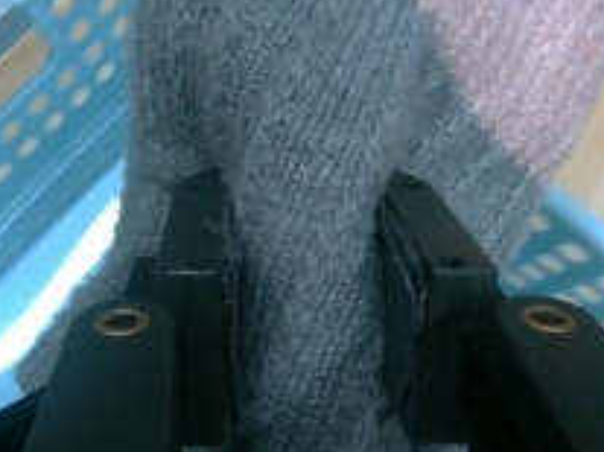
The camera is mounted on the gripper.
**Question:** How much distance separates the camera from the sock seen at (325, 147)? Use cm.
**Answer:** around 9.5cm

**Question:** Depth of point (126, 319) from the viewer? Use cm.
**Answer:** around 7.5cm

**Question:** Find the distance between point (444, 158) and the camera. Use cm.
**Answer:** around 12.2cm

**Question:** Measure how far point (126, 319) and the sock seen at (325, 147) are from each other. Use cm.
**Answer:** around 3.9cm

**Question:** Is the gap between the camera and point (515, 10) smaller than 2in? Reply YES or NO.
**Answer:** NO

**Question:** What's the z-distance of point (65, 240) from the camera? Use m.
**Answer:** around 0.268m

